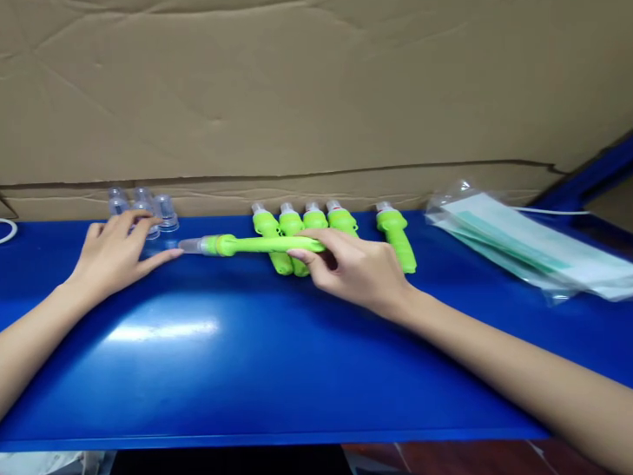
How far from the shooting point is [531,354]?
0.983ft

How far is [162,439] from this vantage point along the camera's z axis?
0.176 metres

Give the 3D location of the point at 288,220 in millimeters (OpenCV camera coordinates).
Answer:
(-41, -34, 441)

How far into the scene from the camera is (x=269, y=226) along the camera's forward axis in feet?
1.386

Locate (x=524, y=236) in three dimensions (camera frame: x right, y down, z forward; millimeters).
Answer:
(249, 7, 516)

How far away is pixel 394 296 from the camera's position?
0.294 meters

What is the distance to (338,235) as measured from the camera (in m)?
0.290

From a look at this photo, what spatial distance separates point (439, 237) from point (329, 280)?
30.0 cm

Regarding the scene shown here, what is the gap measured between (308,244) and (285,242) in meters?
0.023

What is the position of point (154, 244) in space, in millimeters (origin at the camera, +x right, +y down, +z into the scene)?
(-262, 9, 417)

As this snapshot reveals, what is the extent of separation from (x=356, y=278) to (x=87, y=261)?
0.269 meters

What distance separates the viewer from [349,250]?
0.277m

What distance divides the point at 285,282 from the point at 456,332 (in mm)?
166

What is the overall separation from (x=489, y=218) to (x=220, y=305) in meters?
0.422

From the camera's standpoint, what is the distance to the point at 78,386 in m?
0.169

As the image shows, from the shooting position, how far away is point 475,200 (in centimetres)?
56.5

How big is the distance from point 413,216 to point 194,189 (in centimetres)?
36.4

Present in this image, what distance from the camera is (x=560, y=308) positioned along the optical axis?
445mm
